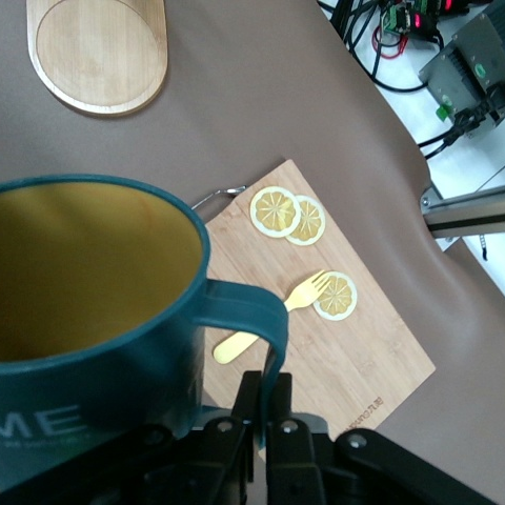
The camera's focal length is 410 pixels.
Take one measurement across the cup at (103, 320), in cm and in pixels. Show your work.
Physical size ≈ 8.0 cm
Endpoints: (60, 176), (135, 426)
Apparent size = √((135 - 60)² + (426 - 176)²) = 261 px
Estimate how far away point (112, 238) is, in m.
0.142
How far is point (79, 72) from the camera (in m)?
0.424
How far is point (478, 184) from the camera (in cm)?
58.8
